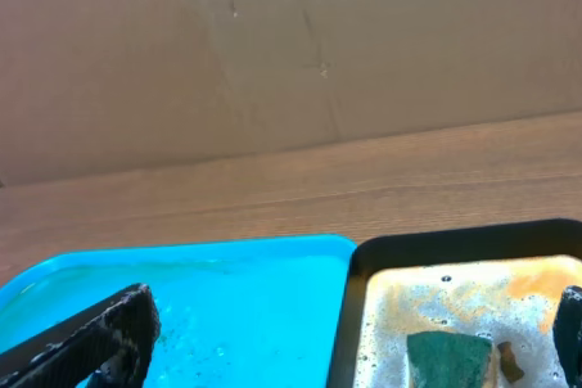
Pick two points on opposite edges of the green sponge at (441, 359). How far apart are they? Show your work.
Actual size ≈ 4.8 cm
Opposite edges: (409, 359), (490, 359)
Apparent size = 490 − 409 = 81 px
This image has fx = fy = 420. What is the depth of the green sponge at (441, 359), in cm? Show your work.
Distance from the camera = focal length × actual size / apparent size = 420 × 4.8 / 81 = 24.9 cm
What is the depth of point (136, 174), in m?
0.741
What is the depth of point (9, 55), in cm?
69.0
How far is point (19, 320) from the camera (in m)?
0.418
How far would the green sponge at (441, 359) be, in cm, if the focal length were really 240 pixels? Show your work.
Distance from the camera = focal length × actual size / apparent size = 240 × 4.8 / 81 = 14.2 cm
